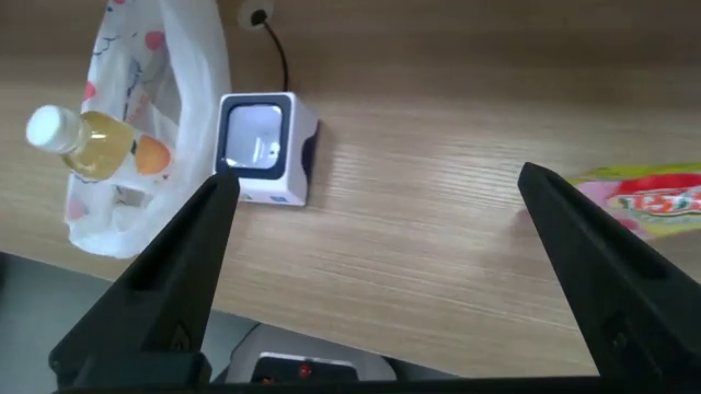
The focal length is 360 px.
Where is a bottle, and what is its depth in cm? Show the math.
Position in the image: (107, 152)
Edges: (84, 178), (112, 118)
Size in pixels = √((112 − 84)² + (178 − 118)²) = 66 px
True size ≈ 6.3 cm
Depth = focal length × true size ÷ size in pixels = 360 × 6.3 ÷ 66 = 34.4 cm
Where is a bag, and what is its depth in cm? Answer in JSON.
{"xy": [157, 85], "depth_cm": 48.9}
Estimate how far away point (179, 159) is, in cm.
39.4
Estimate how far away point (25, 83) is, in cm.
58.2
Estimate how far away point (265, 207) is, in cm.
42.1
